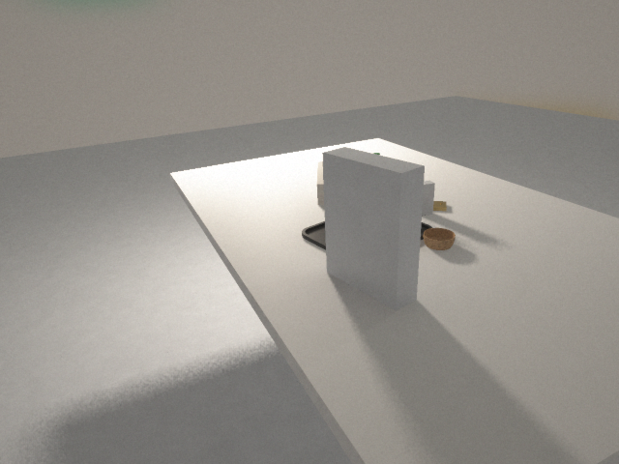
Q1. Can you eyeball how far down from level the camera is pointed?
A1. 25 deg

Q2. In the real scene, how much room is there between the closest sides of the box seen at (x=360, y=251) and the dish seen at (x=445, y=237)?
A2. 0.167 metres

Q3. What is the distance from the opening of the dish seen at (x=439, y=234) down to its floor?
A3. 0.020 metres

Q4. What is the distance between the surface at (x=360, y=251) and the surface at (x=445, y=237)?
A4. 0.293 metres

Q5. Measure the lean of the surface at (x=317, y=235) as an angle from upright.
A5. 83 deg

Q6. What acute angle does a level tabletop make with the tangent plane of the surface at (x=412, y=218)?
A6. 90 deg

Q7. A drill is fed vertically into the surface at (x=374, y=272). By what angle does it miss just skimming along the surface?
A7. 0 deg

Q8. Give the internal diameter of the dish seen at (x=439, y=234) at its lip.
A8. 0.063 metres

